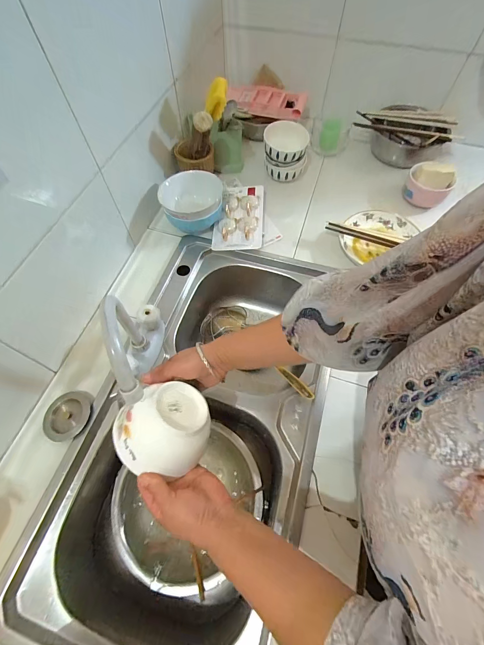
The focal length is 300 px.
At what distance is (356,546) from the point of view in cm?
45.5

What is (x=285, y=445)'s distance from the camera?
53.4 centimetres

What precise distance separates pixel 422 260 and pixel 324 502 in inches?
16.11

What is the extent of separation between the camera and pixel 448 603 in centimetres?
17.5

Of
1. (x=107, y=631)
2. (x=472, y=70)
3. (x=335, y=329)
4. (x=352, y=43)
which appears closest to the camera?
(x=335, y=329)

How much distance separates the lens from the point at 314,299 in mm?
377

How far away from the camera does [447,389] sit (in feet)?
0.680

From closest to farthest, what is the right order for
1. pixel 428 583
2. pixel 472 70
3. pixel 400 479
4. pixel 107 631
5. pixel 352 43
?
pixel 428 583, pixel 400 479, pixel 107 631, pixel 472 70, pixel 352 43

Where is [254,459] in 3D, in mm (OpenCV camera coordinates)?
(25, 278, 611)

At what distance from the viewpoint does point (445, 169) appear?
0.727 m

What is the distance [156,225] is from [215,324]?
0.286 meters

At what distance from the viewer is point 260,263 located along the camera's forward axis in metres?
0.707

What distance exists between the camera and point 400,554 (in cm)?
21.9

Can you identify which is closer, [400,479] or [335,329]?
[400,479]

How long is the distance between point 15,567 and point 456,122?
1.336 m

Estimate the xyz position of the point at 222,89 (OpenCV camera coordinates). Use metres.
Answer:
(-0.045, -0.523, 0.661)

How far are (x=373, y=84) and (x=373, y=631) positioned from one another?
1.439m

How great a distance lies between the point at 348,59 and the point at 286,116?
328 millimetres

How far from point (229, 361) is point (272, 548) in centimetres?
21.7

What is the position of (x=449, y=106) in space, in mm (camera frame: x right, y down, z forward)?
(551, -574, 792)

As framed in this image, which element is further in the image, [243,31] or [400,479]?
[243,31]

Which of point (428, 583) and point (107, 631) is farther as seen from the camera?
point (107, 631)

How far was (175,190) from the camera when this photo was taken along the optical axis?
2.329 feet
